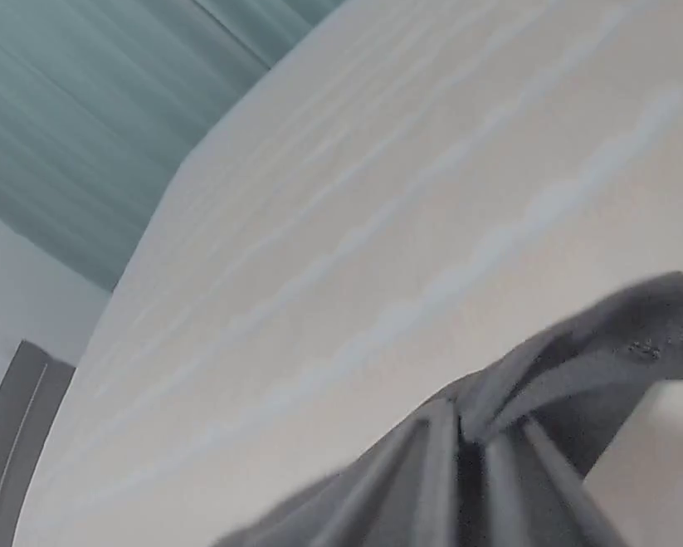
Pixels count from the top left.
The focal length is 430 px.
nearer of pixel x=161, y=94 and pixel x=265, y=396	pixel x=265, y=396
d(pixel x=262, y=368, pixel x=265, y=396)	0.02 m
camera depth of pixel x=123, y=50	1.42 m
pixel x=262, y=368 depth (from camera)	0.26 m
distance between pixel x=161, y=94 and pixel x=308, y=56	1.02 m
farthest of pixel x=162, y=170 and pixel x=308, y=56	pixel x=162, y=170
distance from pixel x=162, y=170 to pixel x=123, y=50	0.53 m
